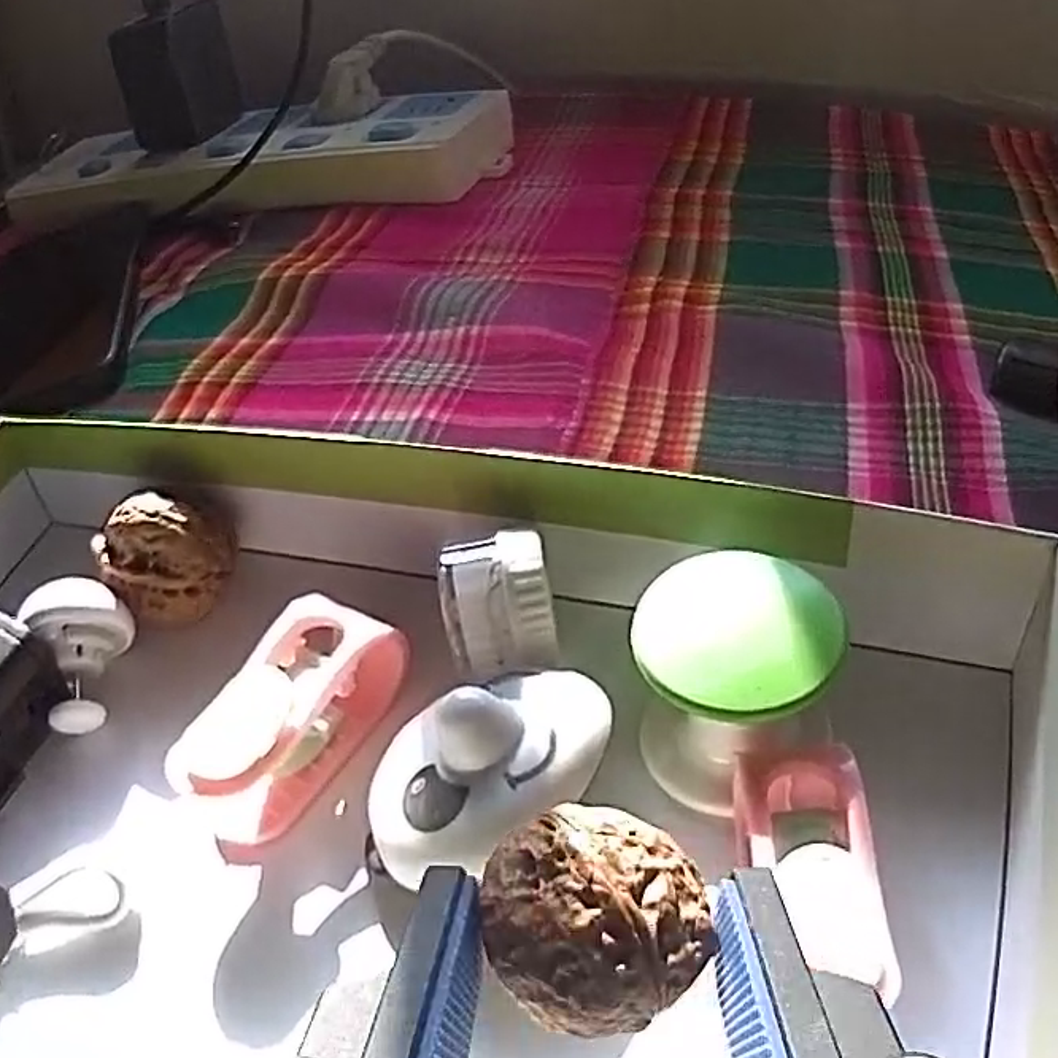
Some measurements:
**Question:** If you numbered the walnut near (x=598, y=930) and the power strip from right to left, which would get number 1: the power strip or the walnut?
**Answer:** the walnut

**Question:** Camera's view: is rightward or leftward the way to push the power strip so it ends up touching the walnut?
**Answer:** rightward

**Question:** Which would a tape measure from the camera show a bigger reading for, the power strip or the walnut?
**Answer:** the power strip

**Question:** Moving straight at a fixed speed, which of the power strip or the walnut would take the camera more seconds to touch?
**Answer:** the power strip

